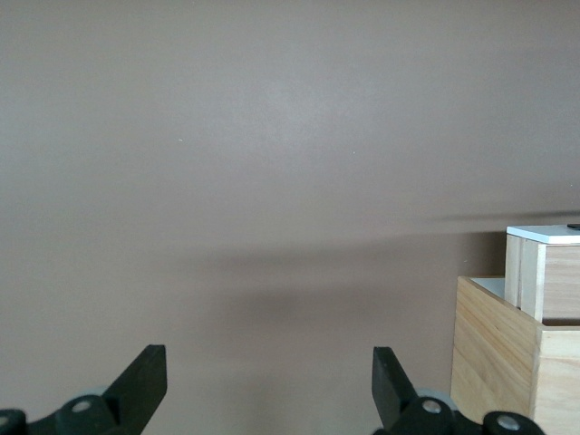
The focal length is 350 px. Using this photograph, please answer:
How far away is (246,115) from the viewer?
21.36 inches

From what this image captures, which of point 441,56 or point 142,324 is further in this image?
point 142,324

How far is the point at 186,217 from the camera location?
570mm

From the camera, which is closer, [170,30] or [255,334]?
[170,30]

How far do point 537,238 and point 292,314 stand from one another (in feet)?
1.214

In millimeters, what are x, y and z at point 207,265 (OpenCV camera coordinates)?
(-141, 74, 584)

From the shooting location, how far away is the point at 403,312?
594 mm

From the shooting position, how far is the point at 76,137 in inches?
21.68

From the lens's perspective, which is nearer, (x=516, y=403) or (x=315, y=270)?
(x=516, y=403)

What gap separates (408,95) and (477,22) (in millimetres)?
143

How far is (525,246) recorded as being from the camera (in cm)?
42.9

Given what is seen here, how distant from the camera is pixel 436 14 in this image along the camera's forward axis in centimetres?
51.6

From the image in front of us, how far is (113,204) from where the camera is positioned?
56.8cm

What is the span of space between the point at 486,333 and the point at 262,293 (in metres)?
0.341

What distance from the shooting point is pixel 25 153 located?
1.823 feet

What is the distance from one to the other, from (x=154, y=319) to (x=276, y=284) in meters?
0.221

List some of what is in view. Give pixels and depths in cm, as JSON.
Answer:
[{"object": "box", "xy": [494, 362], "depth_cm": 47.2}, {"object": "drawer", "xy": [543, 285], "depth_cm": 40.6}]

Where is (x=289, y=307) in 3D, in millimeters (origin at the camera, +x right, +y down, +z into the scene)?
(-6, 146, 594)
